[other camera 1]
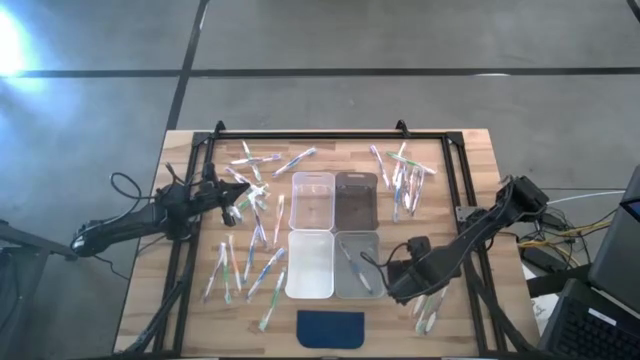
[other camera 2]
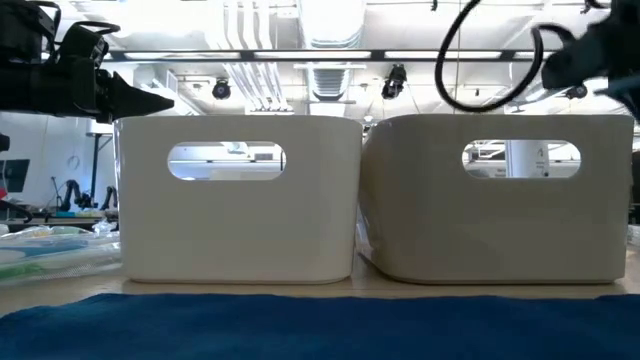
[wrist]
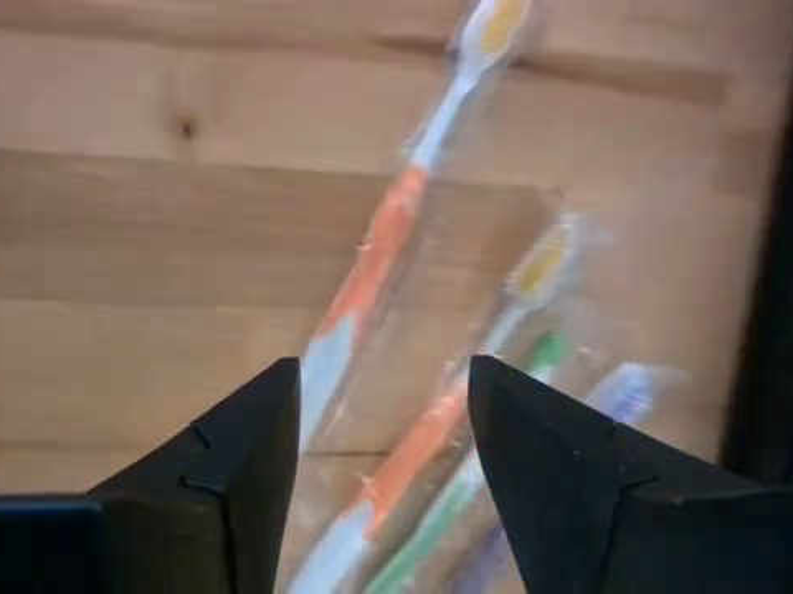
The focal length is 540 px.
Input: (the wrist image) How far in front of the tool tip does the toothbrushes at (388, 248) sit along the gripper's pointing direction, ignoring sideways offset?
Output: 7.6 cm.
